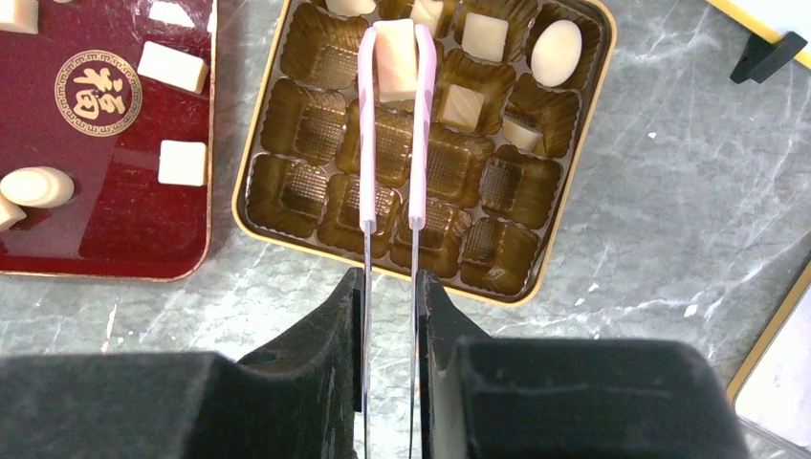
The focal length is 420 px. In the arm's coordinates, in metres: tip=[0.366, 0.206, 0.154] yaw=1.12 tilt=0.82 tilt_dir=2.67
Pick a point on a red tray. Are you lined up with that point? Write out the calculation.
Red tray: at (130, 229)
Where the gripper would land if lowered straight down: (401, 249)
Gap right in the image ≈ -0.184 m
Gap up in the image ≈ 0.011 m
Image right, in the arm's axes = (cos(yaw), sin(yaw)) = (cos(1.12), sin(1.12)) = (0.436, 0.900)
Image up, in the arm's axes = (-sin(yaw), cos(yaw)) = (-0.900, 0.436)
Move = gap right · image right + gap up · image up = -0.184 · (0.436, 0.900) + 0.011 · (-0.900, 0.436) = (-0.090, -0.161) m
New position = tip + move = (0.366, 0.206) + (-0.090, -0.161) = (0.276, 0.045) m
Length of the move = √((-0.090)² + (-0.161)²) = 0.184 m
Lined up (within 0.02 m)? 0.184 ≥ 0.02, so no
